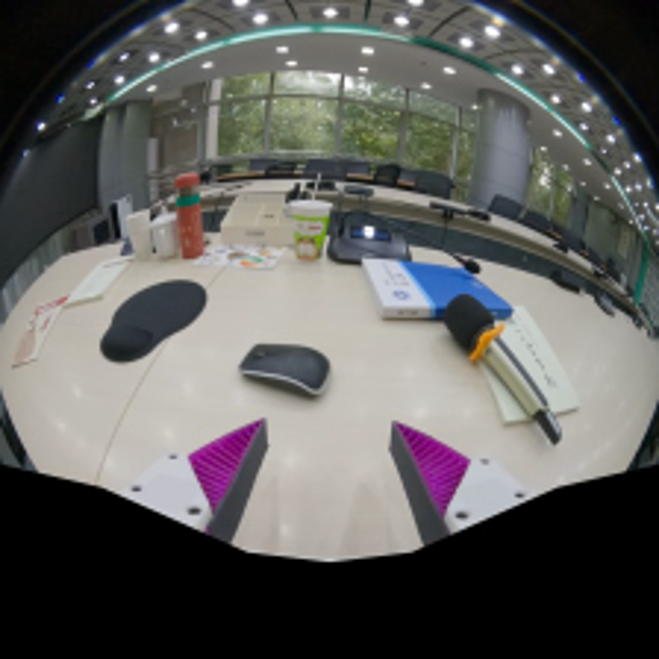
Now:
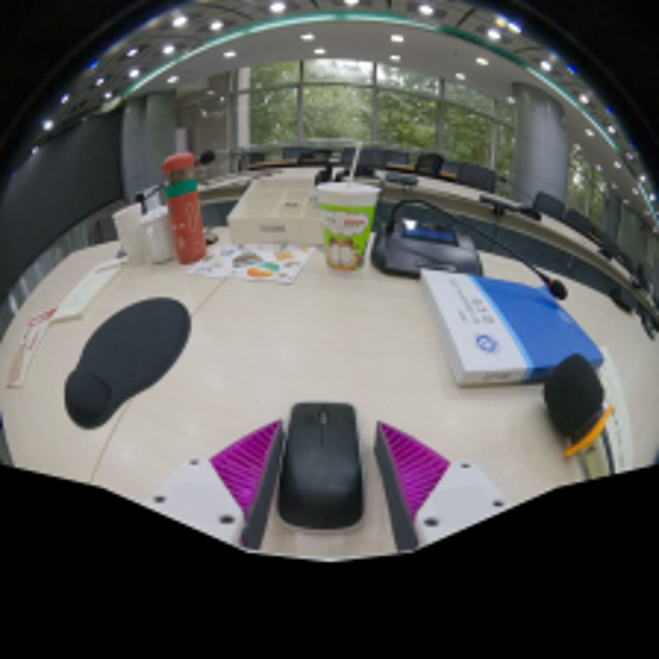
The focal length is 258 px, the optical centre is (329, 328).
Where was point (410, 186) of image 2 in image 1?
[366, 197]
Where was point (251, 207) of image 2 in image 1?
[237, 217]
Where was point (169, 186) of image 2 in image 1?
[179, 198]
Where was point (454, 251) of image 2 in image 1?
[389, 246]
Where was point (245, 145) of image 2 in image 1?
[213, 157]
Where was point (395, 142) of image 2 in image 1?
[358, 151]
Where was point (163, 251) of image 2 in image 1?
[169, 249]
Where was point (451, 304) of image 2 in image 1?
[380, 276]
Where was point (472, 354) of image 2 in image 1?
[390, 300]
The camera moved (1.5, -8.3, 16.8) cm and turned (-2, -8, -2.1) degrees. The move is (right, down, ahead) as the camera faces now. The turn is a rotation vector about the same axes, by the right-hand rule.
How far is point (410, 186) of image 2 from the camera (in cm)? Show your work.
Same point in image 1: (366, 197)
Lens distortion: too large to triangulate
Estimated depth ≈ 125.8 cm
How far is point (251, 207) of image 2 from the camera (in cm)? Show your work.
Same point in image 1: (237, 217)
Lens distortion: too large to triangulate
Estimated depth ≈ 50.3 cm
